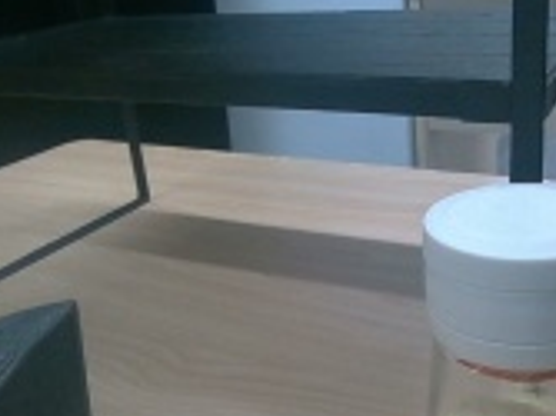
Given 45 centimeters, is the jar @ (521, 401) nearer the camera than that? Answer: Yes.
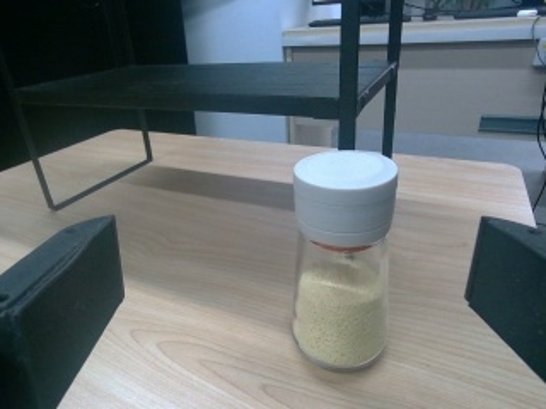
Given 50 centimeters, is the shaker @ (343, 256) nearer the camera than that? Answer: Yes.
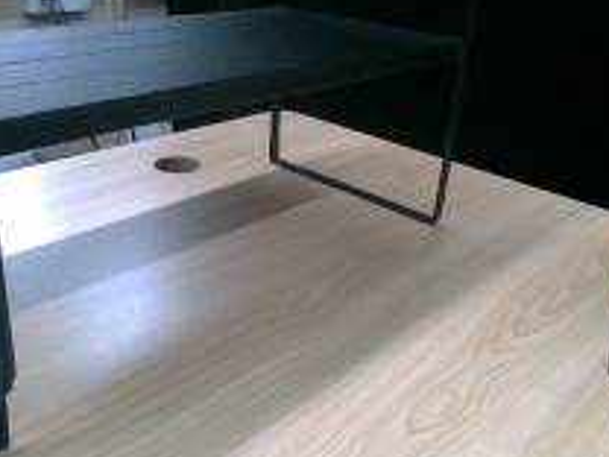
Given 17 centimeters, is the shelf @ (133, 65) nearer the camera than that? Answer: No.
